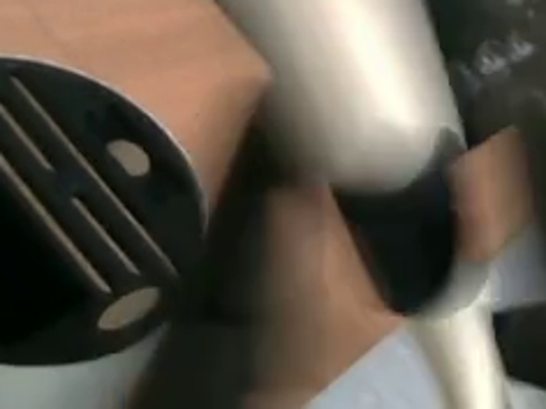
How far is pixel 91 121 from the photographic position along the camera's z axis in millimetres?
318

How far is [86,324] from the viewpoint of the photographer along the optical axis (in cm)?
25.6

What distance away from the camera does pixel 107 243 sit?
0.922 feet

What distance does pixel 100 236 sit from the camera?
0.282 metres

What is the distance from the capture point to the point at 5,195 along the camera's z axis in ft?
0.924

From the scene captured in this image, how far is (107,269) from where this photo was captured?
0.275m

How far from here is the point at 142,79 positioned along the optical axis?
0.638 metres
